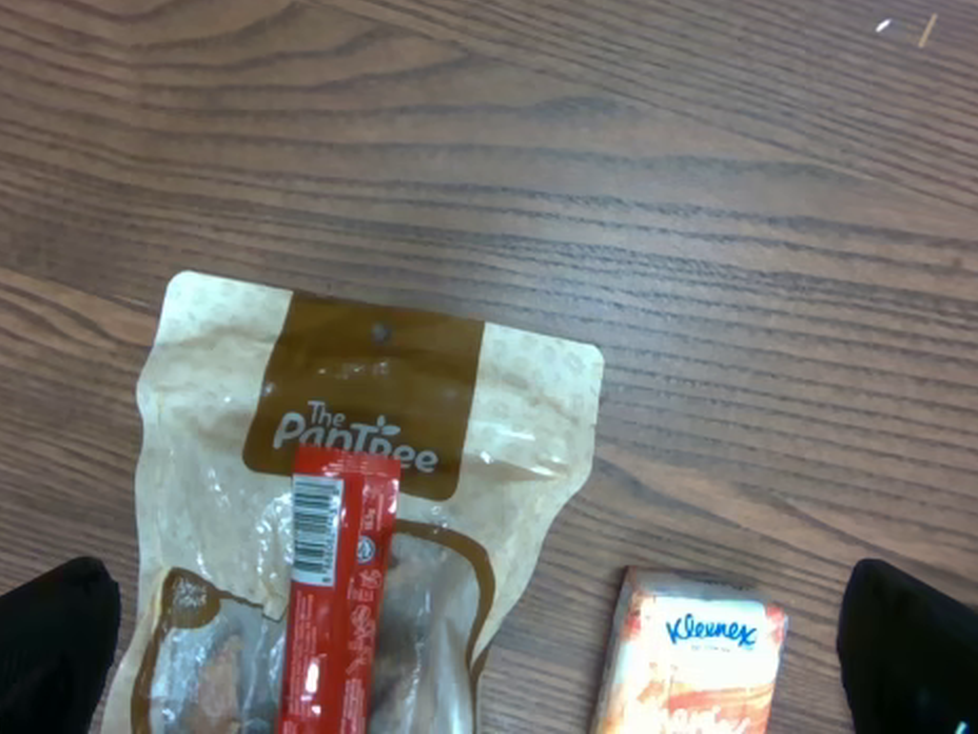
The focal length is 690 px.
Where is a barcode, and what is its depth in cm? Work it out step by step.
Position in the image: (315, 490)
Opposite edges: (315, 585), (318, 477)
Apparent size = sqrt((318 - 315)^2 + (585 - 477)^2) = 108 px
Actual size ≈ 3.3 cm
Distance from the camera = focal length * actual size / apparent size = 690 * 3.3 / 108 = 21.1 cm
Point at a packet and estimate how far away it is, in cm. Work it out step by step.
Position in the image: (700, 635)
Opposite edges: (611, 647), (774, 681)
Apparent size = sqrt((774 - 611)^2 + (681 - 647)^2) = 167 px
Actual size ≈ 5.4 cm
Distance from the camera = focal length * actual size / apparent size = 690 * 5.4 / 167 = 22.3 cm
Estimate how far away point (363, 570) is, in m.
0.210
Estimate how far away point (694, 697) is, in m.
0.223
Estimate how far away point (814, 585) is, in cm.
25.0
